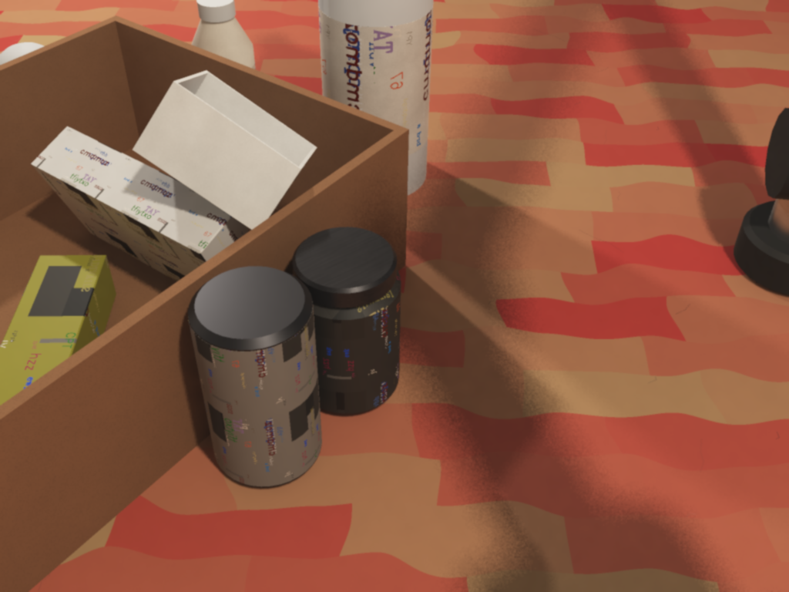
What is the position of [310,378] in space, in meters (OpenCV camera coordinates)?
(-0.046, 0.046, 0.493)

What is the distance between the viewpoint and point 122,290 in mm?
656

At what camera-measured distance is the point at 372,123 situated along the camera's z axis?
0.615 metres

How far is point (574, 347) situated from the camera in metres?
0.621

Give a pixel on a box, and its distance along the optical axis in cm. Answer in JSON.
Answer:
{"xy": [135, 205], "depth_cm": 59.3}

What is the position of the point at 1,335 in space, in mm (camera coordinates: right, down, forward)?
(-274, 28, 619)

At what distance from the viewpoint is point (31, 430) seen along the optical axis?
43.0cm

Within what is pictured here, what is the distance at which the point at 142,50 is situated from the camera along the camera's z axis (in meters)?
0.730

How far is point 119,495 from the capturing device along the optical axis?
50.7 centimetres

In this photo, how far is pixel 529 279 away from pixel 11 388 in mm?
368

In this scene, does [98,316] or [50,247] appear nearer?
[98,316]

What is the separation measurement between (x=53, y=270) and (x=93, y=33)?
0.226 metres

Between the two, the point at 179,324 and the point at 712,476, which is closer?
the point at 179,324

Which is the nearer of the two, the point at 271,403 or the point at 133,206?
the point at 271,403

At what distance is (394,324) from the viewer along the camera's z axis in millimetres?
538

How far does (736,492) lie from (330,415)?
25.1cm

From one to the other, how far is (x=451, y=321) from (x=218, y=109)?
0.221 m

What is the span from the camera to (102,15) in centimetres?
101.9

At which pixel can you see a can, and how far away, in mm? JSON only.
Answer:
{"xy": [258, 374], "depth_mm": 461}
